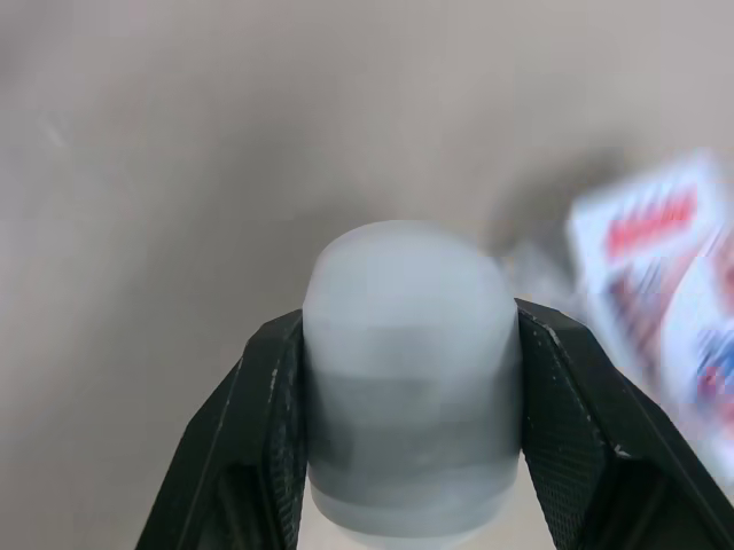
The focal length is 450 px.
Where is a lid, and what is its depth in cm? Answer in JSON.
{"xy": [407, 379], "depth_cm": 7.3}
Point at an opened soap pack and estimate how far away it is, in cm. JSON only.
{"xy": [677, 262], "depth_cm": 11.6}
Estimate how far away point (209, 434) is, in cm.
6.3
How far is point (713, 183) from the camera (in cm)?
11.9
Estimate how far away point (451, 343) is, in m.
0.07
